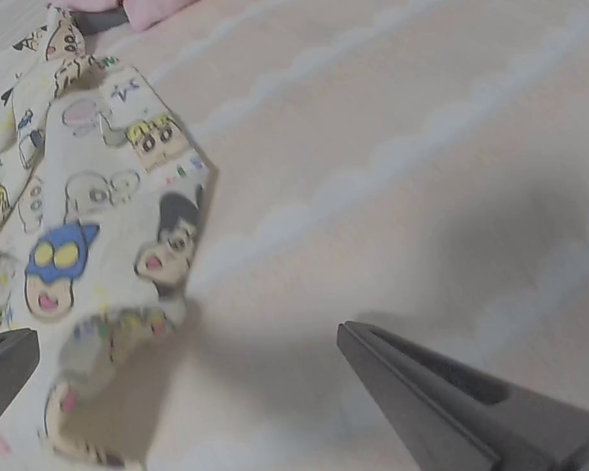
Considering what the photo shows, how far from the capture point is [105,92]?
196mm

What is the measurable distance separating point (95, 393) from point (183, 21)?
0.873 feet

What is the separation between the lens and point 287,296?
136 mm

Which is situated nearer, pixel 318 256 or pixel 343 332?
pixel 343 332

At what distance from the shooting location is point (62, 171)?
0.159 m

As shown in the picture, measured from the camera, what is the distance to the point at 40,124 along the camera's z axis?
0.183 metres

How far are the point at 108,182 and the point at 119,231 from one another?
51 millimetres

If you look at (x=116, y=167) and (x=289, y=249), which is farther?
(x=116, y=167)

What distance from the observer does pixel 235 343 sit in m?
0.133

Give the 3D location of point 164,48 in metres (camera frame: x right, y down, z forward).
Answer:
(-0.094, -0.145, 0.216)

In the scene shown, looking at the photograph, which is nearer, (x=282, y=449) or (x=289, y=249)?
(x=282, y=449)

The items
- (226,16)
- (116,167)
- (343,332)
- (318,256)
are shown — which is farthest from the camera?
(226,16)

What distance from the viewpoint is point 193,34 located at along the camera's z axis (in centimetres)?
21.3

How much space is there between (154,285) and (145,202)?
0.125 feet

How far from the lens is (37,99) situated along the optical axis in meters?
0.187

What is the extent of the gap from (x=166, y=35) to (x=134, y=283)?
8.30 inches

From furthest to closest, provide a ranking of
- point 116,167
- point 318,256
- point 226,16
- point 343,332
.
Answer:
point 226,16 > point 116,167 > point 318,256 > point 343,332

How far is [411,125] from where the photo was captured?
0.151m

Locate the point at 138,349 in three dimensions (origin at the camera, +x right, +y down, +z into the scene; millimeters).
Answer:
(-66, 54, 137)

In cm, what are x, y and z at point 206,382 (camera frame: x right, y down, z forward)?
(-3.2, 6.0, 12.8)

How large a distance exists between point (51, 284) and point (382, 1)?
24.8 centimetres

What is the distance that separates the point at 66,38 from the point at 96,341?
26.9 centimetres

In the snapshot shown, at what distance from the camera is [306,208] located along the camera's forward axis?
14.8cm
